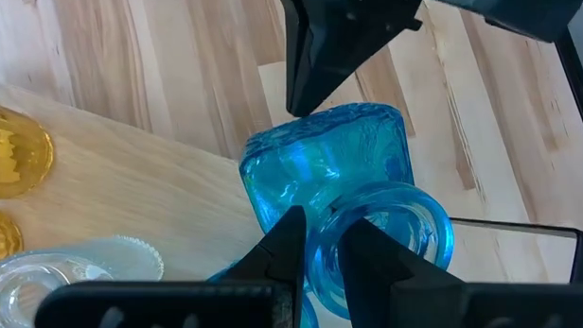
How far from the camera would you say the shelf at 133,175 is (inches)? Round it.
9
Ranking the surface at 367,159 and the surface at 507,148 by distance from the camera, which comes out farther?
surface at 507,148
depth from camera for the surface at 291,160
Use inches. Round it.
4
is the surface at 171,60 behind the surface at 349,188 depth-wise
True or false?
true
Give me the depth of the surface at 525,116. Use inches. Round it.
12
If I'm looking through this camera, how far away is the surface at 92,95 (inches)? Round it.
11
Could you work out the distance between the shelf at 133,175 and the surface at 349,188 (inches)? Round it.
7
